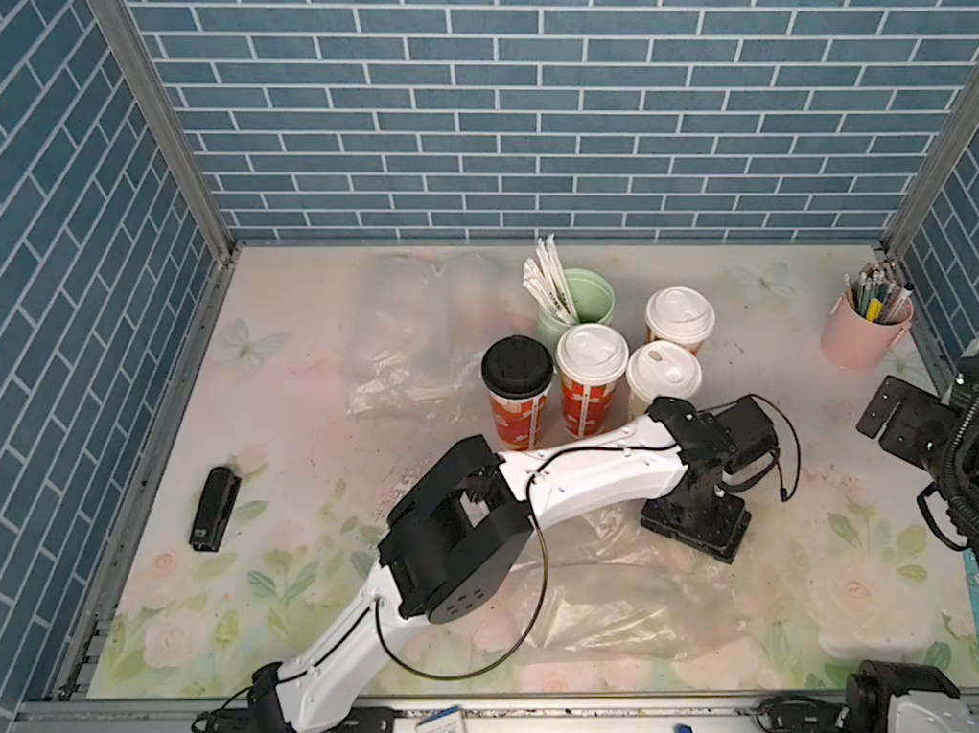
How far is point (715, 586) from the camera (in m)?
0.861
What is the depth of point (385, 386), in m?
1.020
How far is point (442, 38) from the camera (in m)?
0.979
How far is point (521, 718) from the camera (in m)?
0.784
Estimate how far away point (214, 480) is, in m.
0.918
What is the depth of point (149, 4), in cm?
93.5
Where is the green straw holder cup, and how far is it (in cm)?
(592, 292), 100.5 cm
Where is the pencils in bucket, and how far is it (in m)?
(882, 293), 0.965 m
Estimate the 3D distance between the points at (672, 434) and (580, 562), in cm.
29.3
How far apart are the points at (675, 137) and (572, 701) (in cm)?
79.3
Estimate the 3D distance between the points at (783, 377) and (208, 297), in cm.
95.9
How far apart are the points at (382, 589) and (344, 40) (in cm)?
73.0
